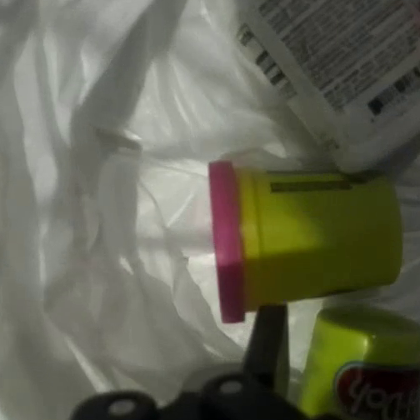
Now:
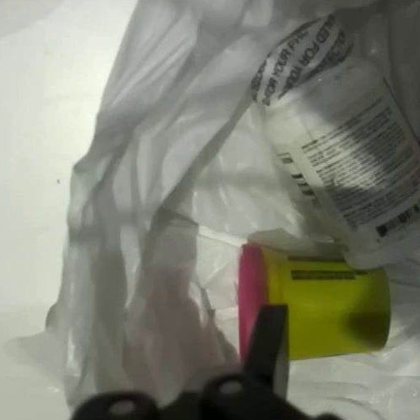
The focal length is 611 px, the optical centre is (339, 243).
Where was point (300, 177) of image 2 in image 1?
[265, 57]
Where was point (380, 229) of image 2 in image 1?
[373, 105]
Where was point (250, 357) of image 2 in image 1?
on the gripper
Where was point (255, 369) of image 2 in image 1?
on the gripper
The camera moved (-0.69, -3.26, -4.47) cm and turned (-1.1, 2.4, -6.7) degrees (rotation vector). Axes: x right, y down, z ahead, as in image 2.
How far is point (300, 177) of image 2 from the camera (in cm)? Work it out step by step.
In image 1: (265, 57)
Lens distortion: small
Corrected for the turn = (265, 57) rotated by (1.1, -2.4, 6.7) degrees = (262, 34)
Parallax in y = 34 - 177 = -143 px
Pixels from centre = 34 - 243 = -209 px
Depth = (focal length × move down - pixels from centre × move ahead) / parallax = (611 × (-3.26) - (-209) × (-4.47)) / (-143) = (-1991.86 - 934.23) / (-143) = -2926.09 / (-143) = 20.5 cm
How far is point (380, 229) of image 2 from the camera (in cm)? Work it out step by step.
In image 1: (373, 105)
Lens distortion: small
Corrected for the turn = (373, 105) rotated by (1.1, -2.4, 6.7) degrees = (364, 96)
Parallax in y = 96 - 229 = -133 px
Pixels from centre = 96 - 243 = -147 px
Depth = (focal length × move down - pixels from centre × move ahead) / parallax = (611 × (-3.26) - (-147) × (-4.47)) / (-133) = (-1991.86 - 657.09) / (-133) = -2648.95 / (-133) = 19.9 cm
